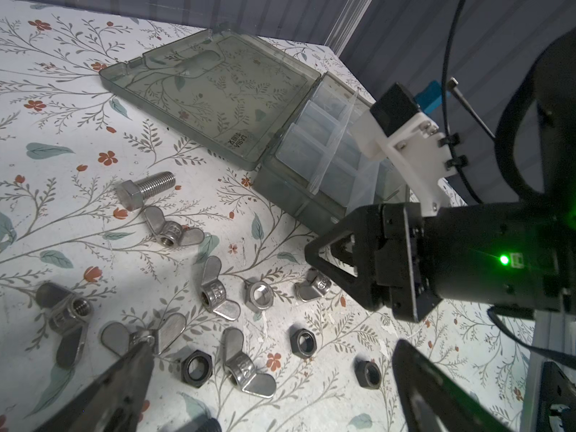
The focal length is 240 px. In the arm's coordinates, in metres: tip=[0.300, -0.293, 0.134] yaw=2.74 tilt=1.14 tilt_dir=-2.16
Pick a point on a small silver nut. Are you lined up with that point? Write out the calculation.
Small silver nut: at (258, 294)
Going straight down, the gripper lands at: (208, 382)
Gap right in the image ≈ 0.035 m
Gap up in the image ≈ 0.064 m
Image right, in the arm's axes = (cos(yaw), sin(yaw)) = (cos(2.74), sin(2.74)) = (-0.920, 0.391)
Image up, in the arm's axes = (-sin(yaw), cos(yaw)) = (-0.391, -0.920)
Move = gap right × image right + gap up × image up = 0.035 × (-0.920, 0.391) + 0.064 × (-0.391, -0.920) = (-0.057, -0.045) m
Goal = tip + move = (0.300, -0.293) + (-0.057, -0.045) = (0.243, -0.338) m
Distance to move = √((-0.057)² + (-0.045)²) = 0.073 m
Lined up (within 0.02 m)? 0.073 ≥ 0.02, so no
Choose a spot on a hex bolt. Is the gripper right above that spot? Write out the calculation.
Hex bolt: at (133, 192)
Going straight down, the gripper lands at: (208, 382)
Gap right in the image ≈ -0.088 m
Gap up in the image ≈ 0.123 m
Image right, in the arm's axes = (cos(yaw), sin(yaw)) = (cos(2.74), sin(2.74)) = (-0.920, 0.391)
Image up, in the arm's axes = (-sin(yaw), cos(yaw)) = (-0.391, -0.920)
Move = gap right × image right + gap up × image up = -0.088 × (-0.920, 0.391) + 0.123 × (-0.391, -0.920) = (0.033, -0.148) m
Goal = tip + move = (0.300, -0.293) + (0.033, -0.148) = (0.333, -0.441) m
Distance to move = √(0.033² + (-0.148)²) = 0.152 m
Lined up (within 0.02 m)? 0.152 ≥ 0.02, so no
